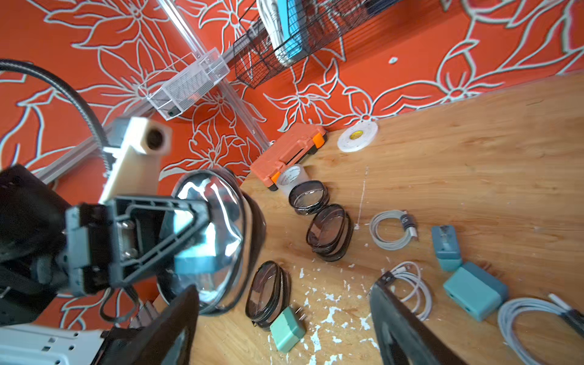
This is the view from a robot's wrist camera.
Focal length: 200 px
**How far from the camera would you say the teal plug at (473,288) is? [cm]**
about 23.4 centimeters

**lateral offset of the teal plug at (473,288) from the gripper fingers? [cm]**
right: 21.4 centimeters

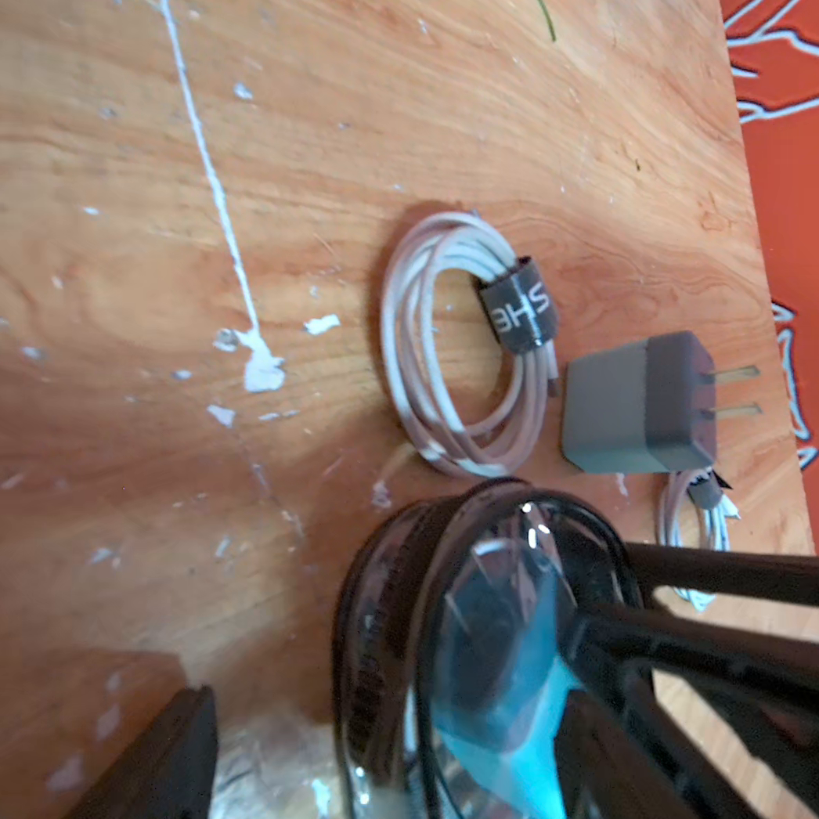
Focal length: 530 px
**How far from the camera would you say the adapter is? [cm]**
about 18.2 centimeters

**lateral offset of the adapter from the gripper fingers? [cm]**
right: 9.0 centimeters

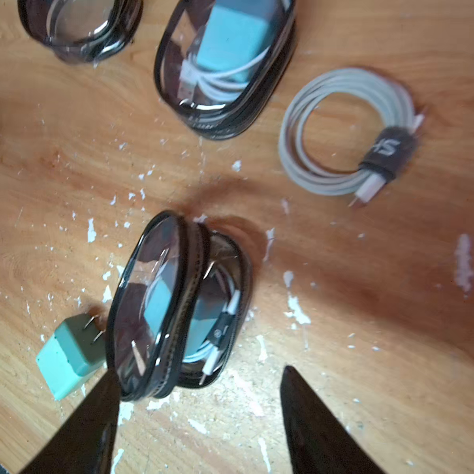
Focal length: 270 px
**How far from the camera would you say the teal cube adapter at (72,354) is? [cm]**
about 19.9 centimeters

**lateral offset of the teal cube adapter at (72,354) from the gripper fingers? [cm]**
left: 9.9 centimeters

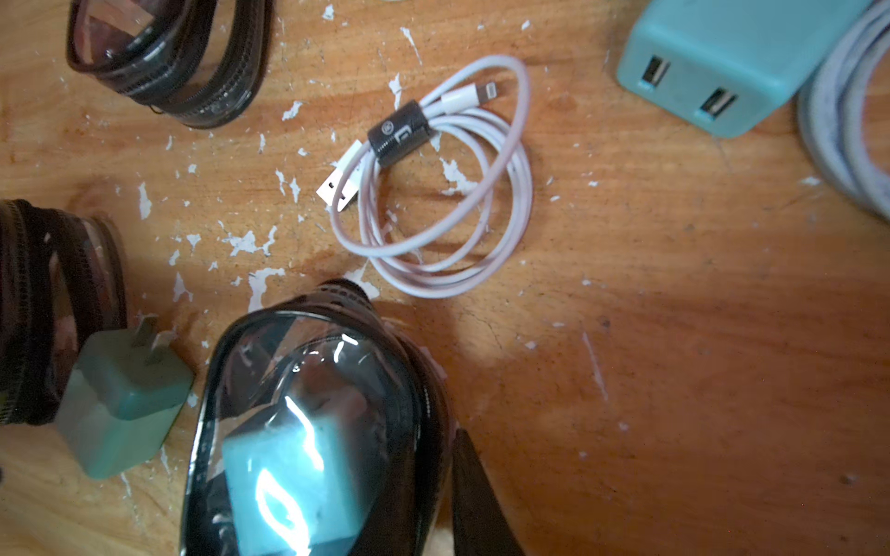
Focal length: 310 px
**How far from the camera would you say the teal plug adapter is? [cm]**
about 7.6 centimeters

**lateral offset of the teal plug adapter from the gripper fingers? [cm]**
right: 6.9 centimeters

